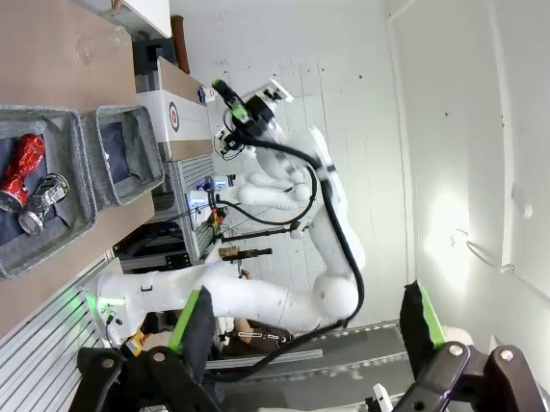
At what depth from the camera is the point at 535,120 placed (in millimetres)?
1562

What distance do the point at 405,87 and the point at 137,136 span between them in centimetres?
312.9

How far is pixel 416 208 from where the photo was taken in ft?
11.77

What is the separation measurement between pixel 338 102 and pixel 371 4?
119.9 centimetres

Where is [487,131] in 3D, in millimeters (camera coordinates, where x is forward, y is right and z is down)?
(2063, 1467, -516)

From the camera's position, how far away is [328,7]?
10.773 feet

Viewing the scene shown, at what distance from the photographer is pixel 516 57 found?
1.58 metres

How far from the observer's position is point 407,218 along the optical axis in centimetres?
382.7

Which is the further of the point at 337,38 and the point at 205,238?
the point at 337,38

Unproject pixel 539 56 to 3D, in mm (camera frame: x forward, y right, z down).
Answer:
(1382, 1441, -821)

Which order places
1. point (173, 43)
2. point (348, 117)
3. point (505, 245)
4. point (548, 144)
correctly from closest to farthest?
point (548, 144) < point (505, 245) < point (173, 43) < point (348, 117)

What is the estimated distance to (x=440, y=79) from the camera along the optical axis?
257.2cm

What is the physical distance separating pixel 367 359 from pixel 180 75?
3.51 metres

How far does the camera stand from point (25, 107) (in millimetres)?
395

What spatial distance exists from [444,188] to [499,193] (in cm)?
83.3

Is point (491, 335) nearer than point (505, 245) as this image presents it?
No

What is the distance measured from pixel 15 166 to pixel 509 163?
239.0 centimetres

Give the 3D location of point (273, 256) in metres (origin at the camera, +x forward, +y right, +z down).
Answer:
(3.932, -0.023, 0.574)

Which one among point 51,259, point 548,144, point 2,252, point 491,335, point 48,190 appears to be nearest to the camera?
point 2,252

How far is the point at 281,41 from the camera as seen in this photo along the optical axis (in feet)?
11.07

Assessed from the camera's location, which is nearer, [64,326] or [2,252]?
[2,252]

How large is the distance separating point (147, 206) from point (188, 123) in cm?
136.7

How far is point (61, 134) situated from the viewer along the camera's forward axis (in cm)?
55.7
